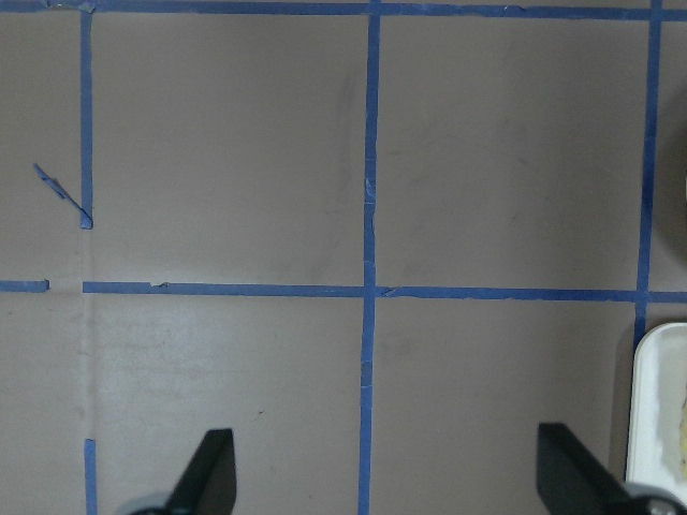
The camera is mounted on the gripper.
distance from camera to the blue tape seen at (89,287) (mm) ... 435
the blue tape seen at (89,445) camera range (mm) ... 446
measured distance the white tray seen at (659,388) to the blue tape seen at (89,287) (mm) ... 508
